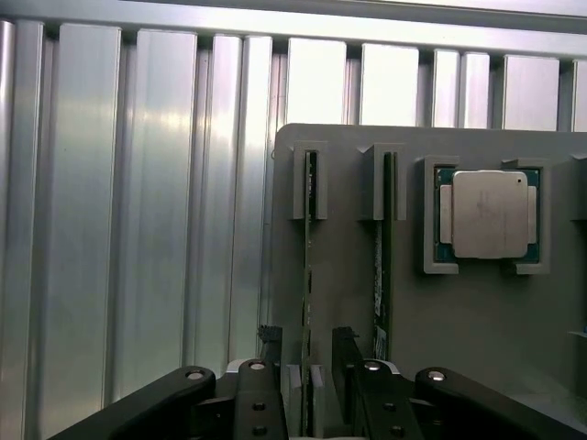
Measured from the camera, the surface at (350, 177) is 186 millimeters away.
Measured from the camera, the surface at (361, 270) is 185 millimeters away.
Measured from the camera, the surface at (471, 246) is 174 millimeters away.
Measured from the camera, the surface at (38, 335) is 186 millimeters away.
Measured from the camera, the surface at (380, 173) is 164 millimeters away.
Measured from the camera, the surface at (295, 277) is 185 millimeters away.
